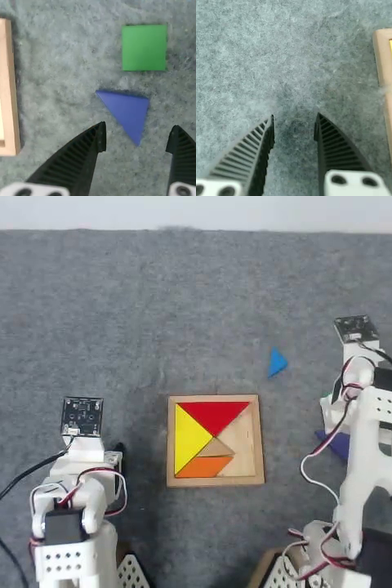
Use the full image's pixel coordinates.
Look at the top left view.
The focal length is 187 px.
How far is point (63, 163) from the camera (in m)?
0.089
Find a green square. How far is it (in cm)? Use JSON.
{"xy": [145, 47], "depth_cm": 15.5}
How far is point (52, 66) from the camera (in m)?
0.168
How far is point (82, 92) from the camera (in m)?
0.175
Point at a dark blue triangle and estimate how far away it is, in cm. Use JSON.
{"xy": [126, 111], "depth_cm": 17.3}
